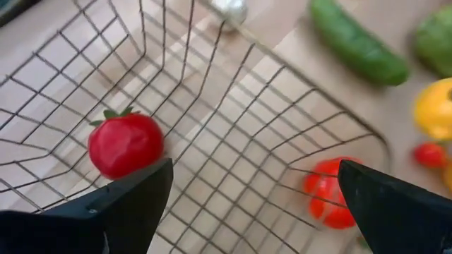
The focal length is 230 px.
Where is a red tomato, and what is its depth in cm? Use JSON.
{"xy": [429, 152], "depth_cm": 29.5}
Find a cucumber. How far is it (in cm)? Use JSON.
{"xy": [361, 51], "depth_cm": 29.3}
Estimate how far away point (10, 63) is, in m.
0.258
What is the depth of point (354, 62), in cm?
30.1
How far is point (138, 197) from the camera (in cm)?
7.5
